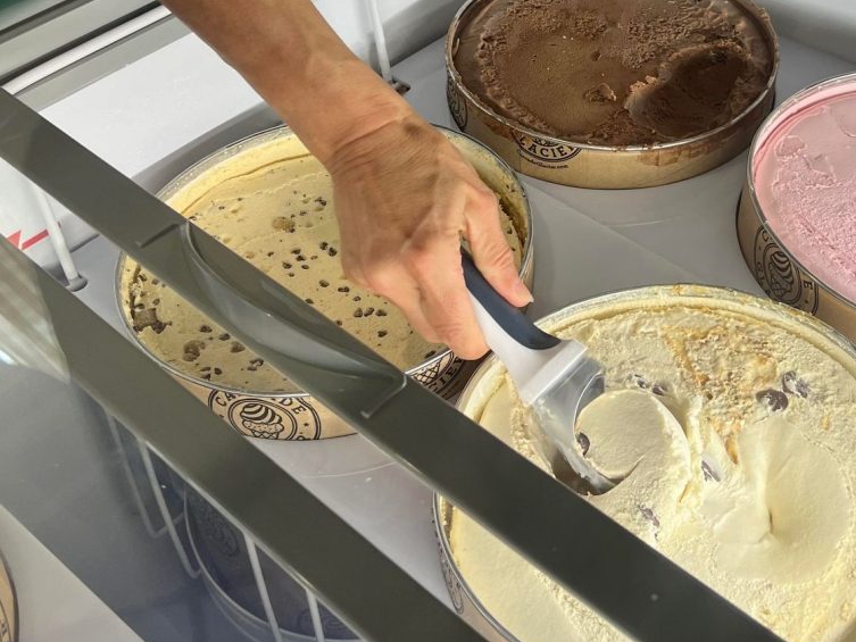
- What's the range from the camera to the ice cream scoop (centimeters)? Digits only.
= 76.6
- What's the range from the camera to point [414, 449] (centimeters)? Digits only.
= 56.9
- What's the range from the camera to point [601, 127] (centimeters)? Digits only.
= 106.7
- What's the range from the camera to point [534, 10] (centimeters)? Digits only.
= 115.3
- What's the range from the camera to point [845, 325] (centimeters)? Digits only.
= 95.0
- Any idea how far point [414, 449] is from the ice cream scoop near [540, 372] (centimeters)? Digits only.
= 20.1
